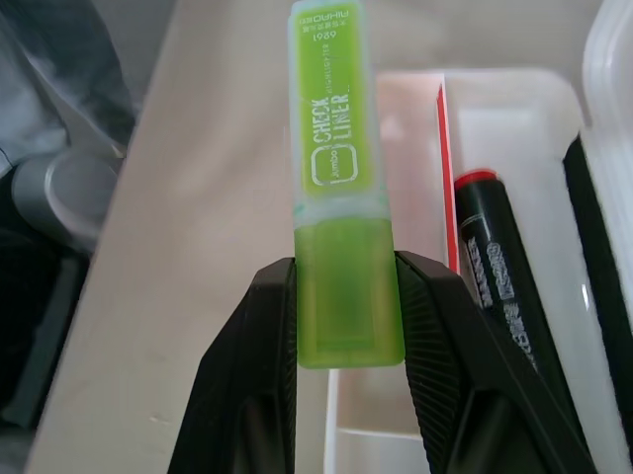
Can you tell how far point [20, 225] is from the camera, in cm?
It's 31.3 cm away.
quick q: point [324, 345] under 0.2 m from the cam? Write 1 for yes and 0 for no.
1
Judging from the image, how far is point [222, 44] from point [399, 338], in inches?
roughly 7.7 in
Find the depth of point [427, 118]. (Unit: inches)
It's 7.0 in away.
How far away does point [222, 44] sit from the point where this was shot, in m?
0.216 m from the camera.
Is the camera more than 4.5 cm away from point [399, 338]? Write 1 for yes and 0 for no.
1
